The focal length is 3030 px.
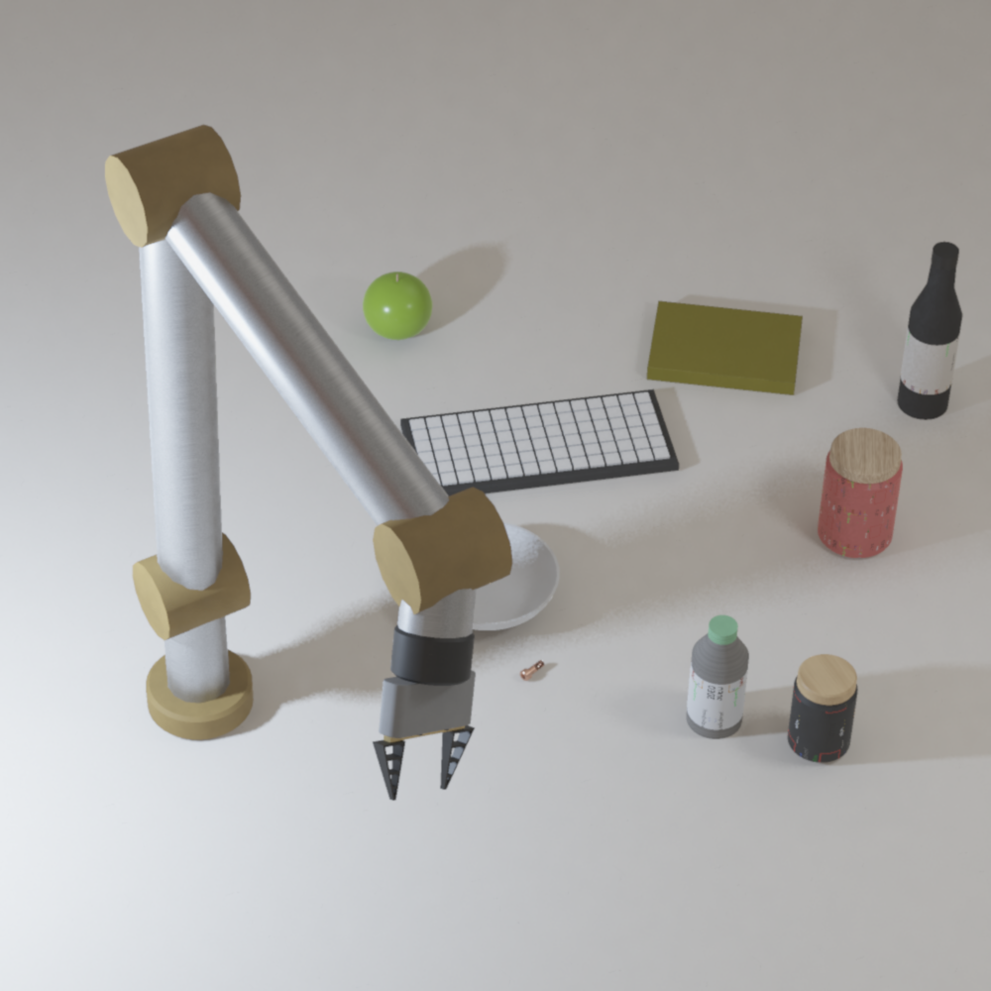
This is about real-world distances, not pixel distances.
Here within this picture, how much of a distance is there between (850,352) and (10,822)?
117.9 centimetres

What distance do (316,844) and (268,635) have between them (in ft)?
0.974

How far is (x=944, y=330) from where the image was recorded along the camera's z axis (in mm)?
3443

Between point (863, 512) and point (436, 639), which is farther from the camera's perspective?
point (863, 512)

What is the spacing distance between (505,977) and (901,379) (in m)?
0.958

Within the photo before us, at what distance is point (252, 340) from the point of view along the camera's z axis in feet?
8.710

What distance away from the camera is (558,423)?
3498 mm

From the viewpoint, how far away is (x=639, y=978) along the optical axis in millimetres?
2949

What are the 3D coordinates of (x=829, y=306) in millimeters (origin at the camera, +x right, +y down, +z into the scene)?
(406, -229, 3682)

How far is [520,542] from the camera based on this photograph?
3344 mm

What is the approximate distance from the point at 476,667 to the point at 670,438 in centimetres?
41.5

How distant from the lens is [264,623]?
3284mm

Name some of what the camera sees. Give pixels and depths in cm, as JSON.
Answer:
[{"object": "jar", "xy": [860, 493], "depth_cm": 329.4}, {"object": "keyboard", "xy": [544, 443], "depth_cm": 347.3}]

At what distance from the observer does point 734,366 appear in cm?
357.0

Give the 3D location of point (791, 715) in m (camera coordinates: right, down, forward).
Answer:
(0.306, 0.227, 3.137)

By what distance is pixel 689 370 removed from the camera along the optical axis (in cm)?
356.3

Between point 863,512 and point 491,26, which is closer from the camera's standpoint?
point 863,512

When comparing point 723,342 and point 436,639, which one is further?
point 723,342
